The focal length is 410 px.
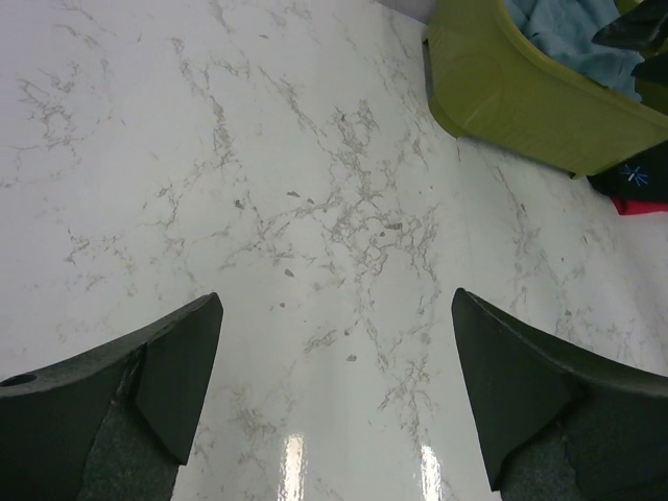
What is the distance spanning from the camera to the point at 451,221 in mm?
530

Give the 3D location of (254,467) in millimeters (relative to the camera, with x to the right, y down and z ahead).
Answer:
(-70, 177, 333)

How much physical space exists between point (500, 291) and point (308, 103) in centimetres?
33.8

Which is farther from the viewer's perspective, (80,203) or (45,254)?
(80,203)

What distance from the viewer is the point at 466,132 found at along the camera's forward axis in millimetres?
583

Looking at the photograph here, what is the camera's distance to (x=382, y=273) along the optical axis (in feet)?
1.495

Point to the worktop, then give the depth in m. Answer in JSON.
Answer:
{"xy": [210, 137], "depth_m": 0.431}

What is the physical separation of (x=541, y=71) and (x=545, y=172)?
0.786 ft

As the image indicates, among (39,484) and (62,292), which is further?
(62,292)

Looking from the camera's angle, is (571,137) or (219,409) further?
(571,137)

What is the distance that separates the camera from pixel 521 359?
0.308 feet

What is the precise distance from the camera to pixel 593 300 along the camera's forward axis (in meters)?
0.591

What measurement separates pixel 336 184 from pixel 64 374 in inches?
16.32

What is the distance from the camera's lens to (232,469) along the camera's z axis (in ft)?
1.071

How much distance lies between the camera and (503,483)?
0.344 ft

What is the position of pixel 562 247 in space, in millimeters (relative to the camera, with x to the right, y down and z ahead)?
(331, -6, 605)

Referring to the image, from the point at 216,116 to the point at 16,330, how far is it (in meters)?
0.273

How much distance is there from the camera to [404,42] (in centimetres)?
63.5
